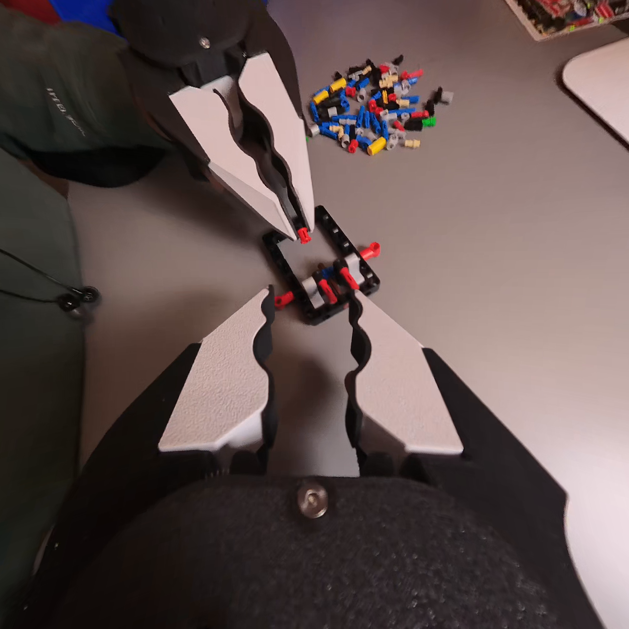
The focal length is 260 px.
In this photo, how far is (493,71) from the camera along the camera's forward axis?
0.812 feet

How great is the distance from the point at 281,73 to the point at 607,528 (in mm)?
295

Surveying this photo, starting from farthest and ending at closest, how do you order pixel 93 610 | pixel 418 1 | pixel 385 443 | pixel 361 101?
1. pixel 418 1
2. pixel 361 101
3. pixel 385 443
4. pixel 93 610

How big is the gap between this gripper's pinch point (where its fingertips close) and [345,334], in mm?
46

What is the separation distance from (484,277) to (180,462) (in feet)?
0.65

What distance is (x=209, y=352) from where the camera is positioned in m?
0.09

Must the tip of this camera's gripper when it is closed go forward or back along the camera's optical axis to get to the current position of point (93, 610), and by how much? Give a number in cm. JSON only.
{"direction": "back", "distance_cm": 11.5}

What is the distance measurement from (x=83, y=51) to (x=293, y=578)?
13.86 inches

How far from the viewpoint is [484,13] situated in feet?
0.92

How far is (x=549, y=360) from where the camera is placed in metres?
0.16

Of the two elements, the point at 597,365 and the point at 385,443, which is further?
the point at 597,365

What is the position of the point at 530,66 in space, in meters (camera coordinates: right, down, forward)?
(0.198, -0.227, 0.242)

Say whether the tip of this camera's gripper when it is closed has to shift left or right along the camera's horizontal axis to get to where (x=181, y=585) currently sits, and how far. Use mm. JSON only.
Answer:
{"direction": "left", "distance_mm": 20}

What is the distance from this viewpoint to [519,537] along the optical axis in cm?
4.8

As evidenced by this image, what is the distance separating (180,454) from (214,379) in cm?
2.3

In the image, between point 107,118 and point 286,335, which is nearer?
point 286,335

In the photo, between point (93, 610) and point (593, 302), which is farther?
point (593, 302)

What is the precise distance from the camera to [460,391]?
0.250ft

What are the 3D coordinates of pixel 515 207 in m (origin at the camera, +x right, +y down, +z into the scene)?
(0.149, -0.079, 0.195)

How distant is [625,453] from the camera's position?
0.444 feet

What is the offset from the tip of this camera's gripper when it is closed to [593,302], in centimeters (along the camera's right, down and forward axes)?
(17.3, 0.7, 1.1)

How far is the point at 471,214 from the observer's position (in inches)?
7.83

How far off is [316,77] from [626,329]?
349 mm

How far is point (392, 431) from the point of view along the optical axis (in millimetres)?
65

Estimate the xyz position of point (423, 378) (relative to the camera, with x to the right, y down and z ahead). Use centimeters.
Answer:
(3.3, 1.9, 8.0)

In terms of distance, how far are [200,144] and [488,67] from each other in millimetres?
287

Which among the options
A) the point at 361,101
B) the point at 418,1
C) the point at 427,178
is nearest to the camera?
the point at 427,178
